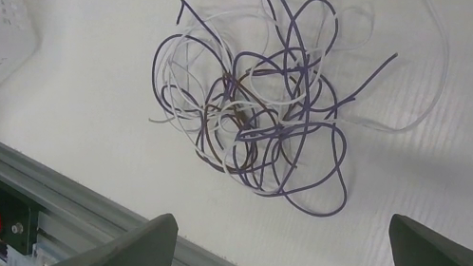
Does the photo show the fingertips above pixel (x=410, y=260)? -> Yes.
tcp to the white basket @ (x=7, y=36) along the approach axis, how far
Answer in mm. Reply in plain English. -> Still 252 millimetres.
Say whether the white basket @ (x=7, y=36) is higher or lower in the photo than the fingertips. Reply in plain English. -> In the photo, the white basket @ (x=7, y=36) appears higher than the fingertips.
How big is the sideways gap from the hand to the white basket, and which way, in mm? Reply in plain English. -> Should be 264 millimetres left.
